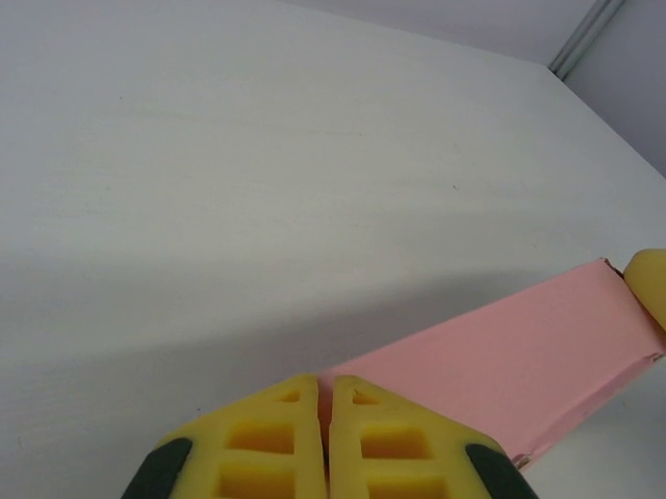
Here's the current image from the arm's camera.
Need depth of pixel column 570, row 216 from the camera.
37.8 centimetres
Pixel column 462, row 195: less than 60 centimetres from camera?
Yep
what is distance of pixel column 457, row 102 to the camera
46.4 centimetres
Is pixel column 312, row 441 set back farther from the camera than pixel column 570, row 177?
Nope
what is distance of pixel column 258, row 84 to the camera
36.0 centimetres
